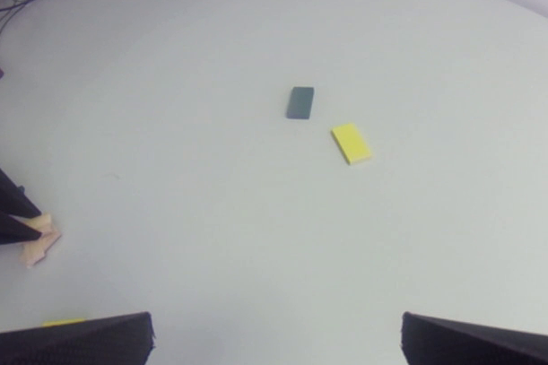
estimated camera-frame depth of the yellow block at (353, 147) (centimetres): 34.6
